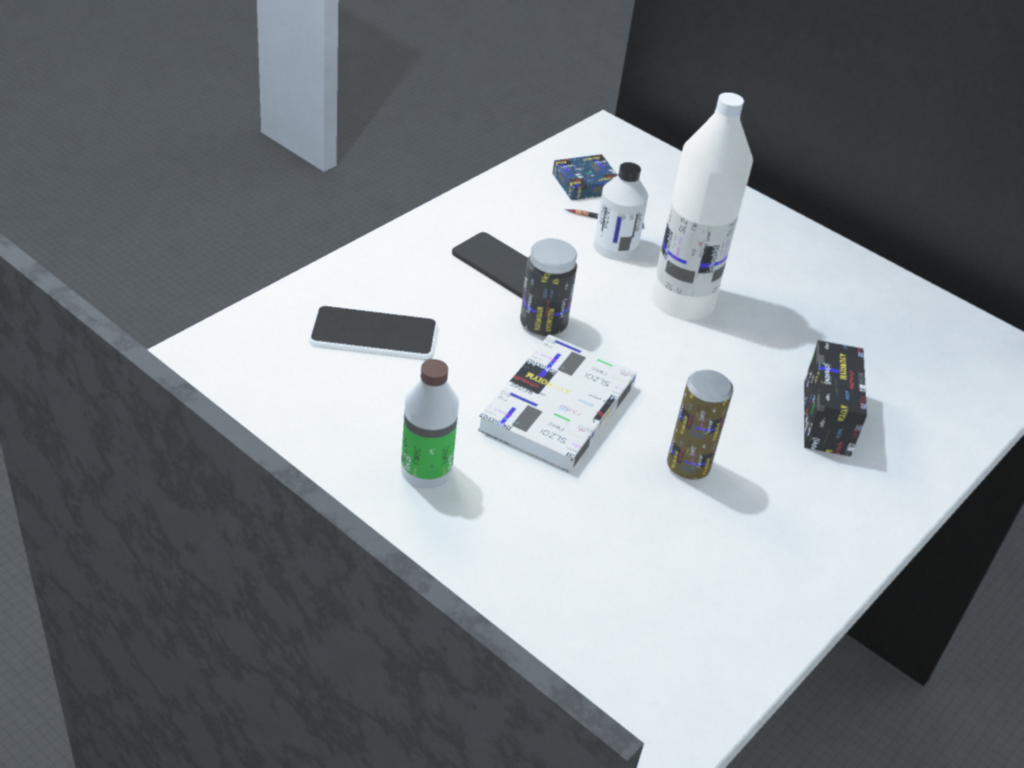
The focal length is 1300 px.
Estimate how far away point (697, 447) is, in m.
1.482
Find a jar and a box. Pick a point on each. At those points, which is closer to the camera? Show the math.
Jar: pixel (548, 287), depth ≈ 163.1 cm
Box: pixel (583, 175), depth ≈ 193.8 cm
Compare the depths: 163.1 < 193.8
Closer to the camera: jar
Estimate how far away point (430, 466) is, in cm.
144.8
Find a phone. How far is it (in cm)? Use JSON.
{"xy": [494, 261], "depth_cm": 178.7}
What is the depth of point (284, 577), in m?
1.150
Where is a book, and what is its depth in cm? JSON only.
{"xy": [557, 403], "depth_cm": 156.3}
